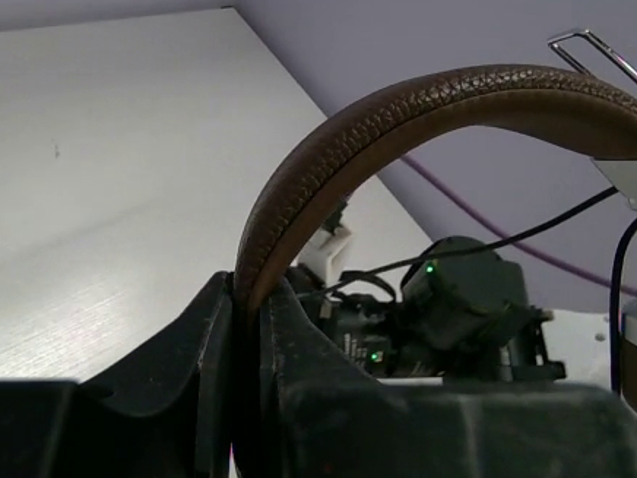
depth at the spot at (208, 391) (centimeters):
7.9
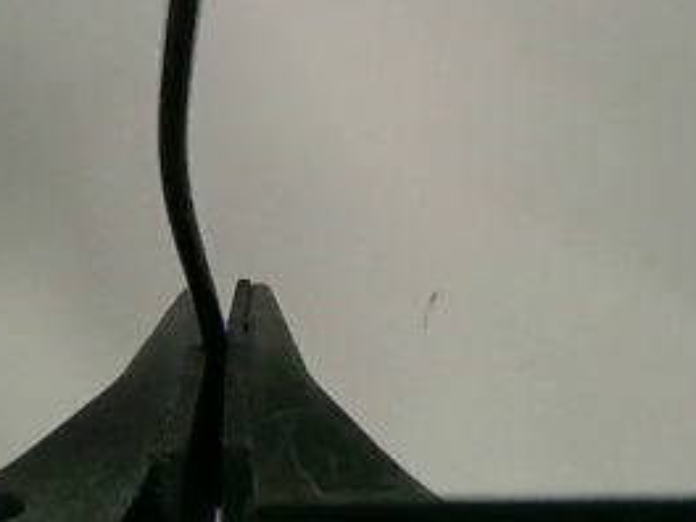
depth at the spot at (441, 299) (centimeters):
37.8
